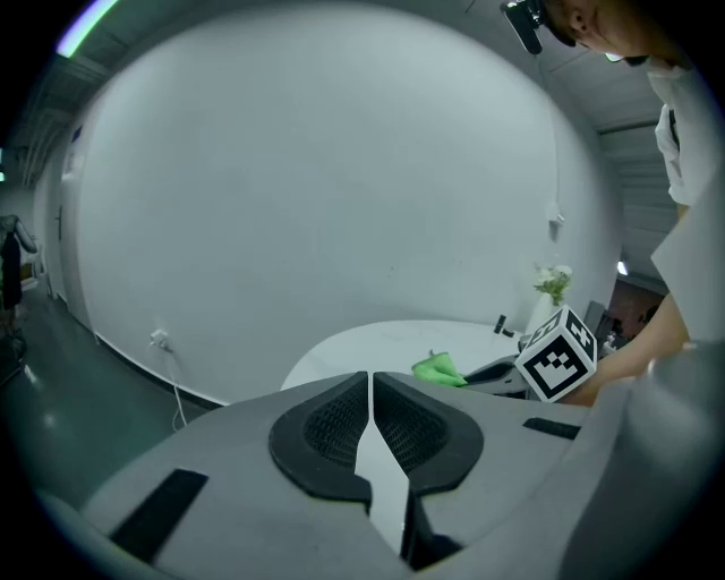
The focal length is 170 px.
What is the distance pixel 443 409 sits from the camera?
0.062 meters

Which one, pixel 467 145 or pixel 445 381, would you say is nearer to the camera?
pixel 445 381

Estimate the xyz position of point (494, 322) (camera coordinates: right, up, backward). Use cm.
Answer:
(54.7, -14.0, -62.9)

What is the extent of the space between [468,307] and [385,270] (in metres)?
0.357

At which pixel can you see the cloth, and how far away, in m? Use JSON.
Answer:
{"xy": [436, 369], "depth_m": 0.266}

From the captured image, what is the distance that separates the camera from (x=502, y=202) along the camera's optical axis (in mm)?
501

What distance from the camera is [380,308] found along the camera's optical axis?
1.815 ft

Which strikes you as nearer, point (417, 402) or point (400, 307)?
point (417, 402)

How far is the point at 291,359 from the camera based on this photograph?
1.873 feet

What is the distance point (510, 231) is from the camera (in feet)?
1.751

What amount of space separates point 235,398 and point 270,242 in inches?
28.55

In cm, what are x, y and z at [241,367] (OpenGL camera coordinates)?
(-49.5, -30.9, -55.7)

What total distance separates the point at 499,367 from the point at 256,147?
79.7 centimetres

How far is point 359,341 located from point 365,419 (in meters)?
0.272

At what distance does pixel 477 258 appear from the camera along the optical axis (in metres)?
0.549

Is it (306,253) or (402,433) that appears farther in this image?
(306,253)

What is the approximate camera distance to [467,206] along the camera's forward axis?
0.496 metres

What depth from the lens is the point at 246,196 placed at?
0.414 metres
